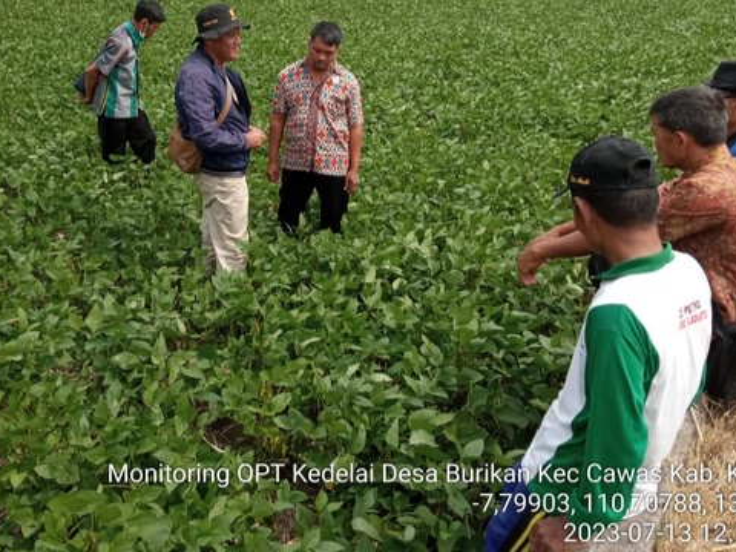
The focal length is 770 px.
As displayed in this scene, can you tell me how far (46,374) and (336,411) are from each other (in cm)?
146

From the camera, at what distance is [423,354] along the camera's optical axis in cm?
389

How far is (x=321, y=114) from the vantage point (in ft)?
16.7

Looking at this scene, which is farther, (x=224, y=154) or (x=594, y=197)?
(x=224, y=154)

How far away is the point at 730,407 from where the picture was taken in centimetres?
372

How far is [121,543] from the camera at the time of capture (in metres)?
2.56

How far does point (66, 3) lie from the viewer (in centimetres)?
1868

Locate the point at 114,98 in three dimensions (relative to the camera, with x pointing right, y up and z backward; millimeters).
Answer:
(-2178, 1520, -6481)

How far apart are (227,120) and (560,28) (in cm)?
1311

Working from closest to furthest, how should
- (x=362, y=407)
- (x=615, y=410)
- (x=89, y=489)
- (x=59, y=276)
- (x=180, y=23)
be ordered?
(x=615, y=410) → (x=89, y=489) → (x=362, y=407) → (x=59, y=276) → (x=180, y=23)

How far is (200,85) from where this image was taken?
450cm

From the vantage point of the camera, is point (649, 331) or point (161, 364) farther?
point (161, 364)

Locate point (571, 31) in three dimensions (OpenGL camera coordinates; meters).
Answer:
(4.08, 4.93, -15.69)

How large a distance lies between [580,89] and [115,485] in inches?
329

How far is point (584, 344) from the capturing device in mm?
2141

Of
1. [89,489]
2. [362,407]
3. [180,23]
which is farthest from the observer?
[180,23]

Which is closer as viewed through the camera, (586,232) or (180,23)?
(586,232)

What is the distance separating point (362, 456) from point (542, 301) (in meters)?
1.56

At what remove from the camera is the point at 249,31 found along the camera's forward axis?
15.9 meters

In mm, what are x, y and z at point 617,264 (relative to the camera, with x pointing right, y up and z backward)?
(709, 33, -2228)

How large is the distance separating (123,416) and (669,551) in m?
2.31

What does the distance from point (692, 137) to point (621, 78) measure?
7.87 m

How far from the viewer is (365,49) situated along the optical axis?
44.4ft
